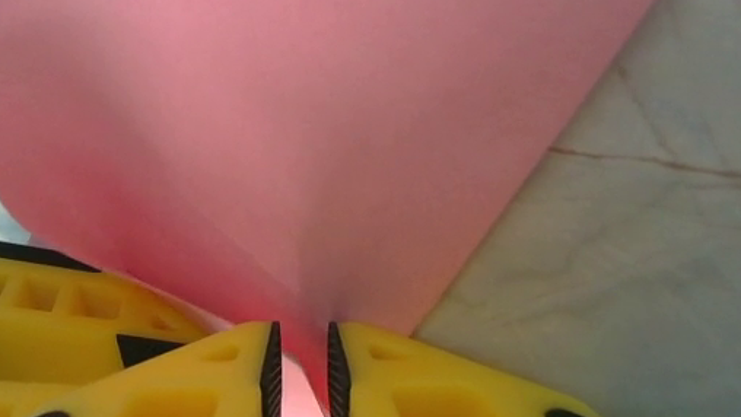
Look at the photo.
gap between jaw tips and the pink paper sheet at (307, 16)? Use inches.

2.1

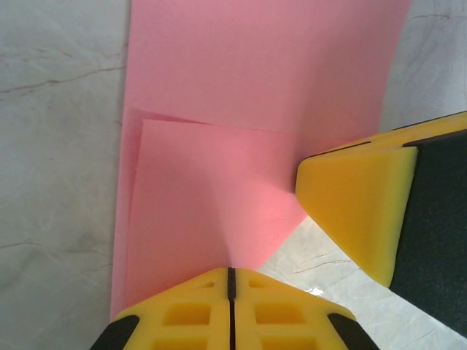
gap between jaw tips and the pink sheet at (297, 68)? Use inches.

2.8

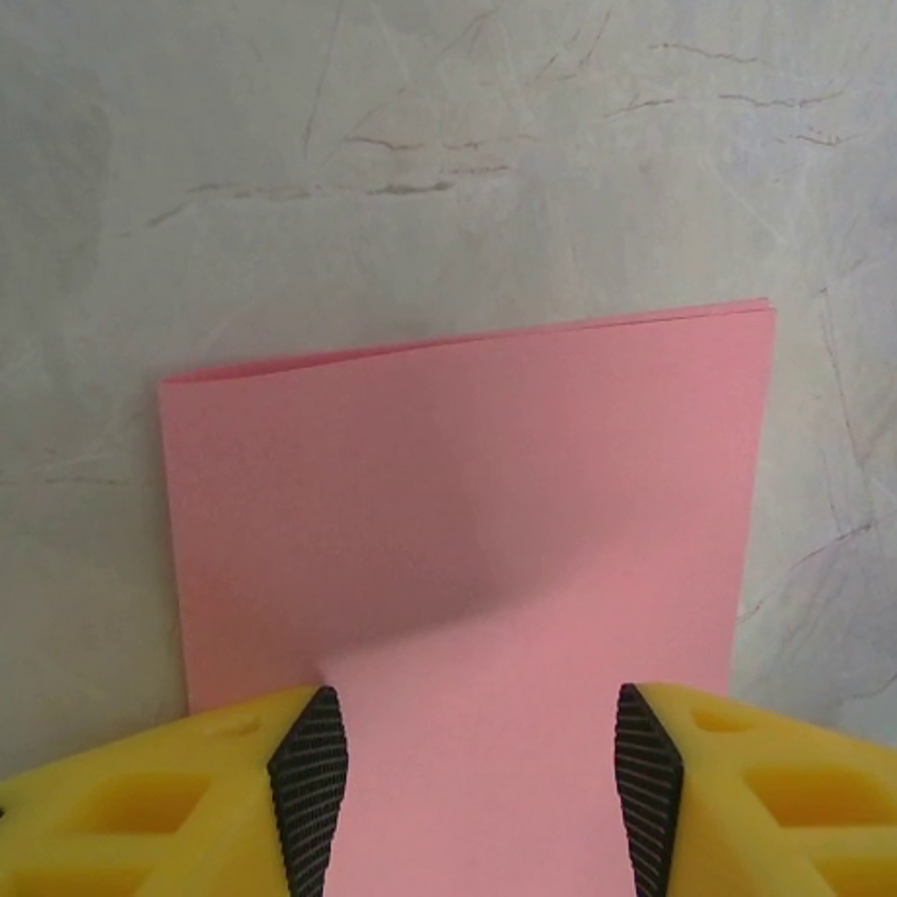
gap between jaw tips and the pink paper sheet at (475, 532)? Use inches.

0.9

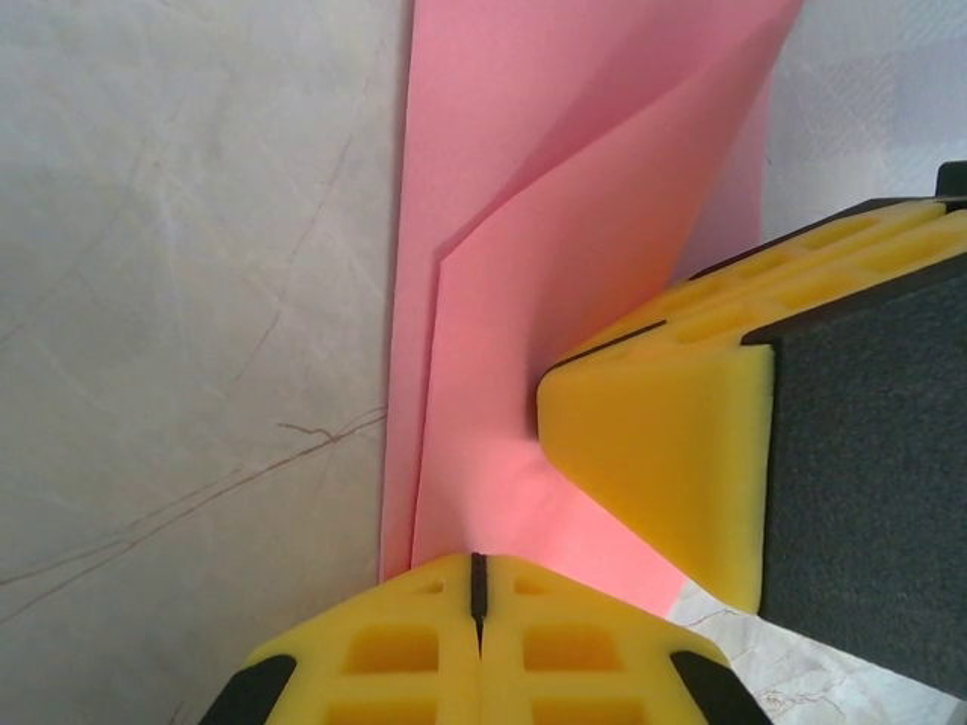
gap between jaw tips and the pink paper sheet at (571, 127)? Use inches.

3.0

